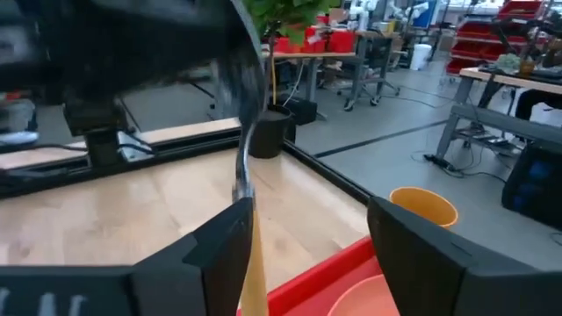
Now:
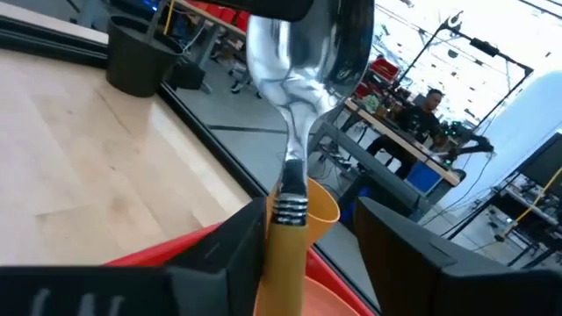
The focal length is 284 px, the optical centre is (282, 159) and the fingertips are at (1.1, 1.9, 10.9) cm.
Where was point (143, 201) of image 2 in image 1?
[295, 238]
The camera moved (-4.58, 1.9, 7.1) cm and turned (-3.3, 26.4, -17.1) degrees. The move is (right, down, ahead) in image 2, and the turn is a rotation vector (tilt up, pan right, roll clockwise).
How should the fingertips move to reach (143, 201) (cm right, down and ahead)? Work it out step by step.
Same point in image 1: (295, 238)
Lens distortion: small
With the camera's turn undone = (295, 238) rotated by (3.3, -26.4, 17.1) degrees = (135, 208)
Parallax in x = 135 − 143 = -8 px, too small to triangulate
Depth ≈ 30.5 cm
Right of the camera = (x − centre x) × depth ÷ focal length = (143 − 282) × 30.5 ÷ 284 = -14.9 cm
Down from the camera = (y − centre y) × depth ÷ focal length = (201 − 159) × 30.5 ÷ 284 = 4.5 cm
From the fingertips = (right, down, depth) − fingertips = (-14.9, 4.5, 30.5) − (1.1, 1.9, 10.9) = (-16.0, 2.6, 19.6) cm
If I closed now, would that point be between the fingertips? no
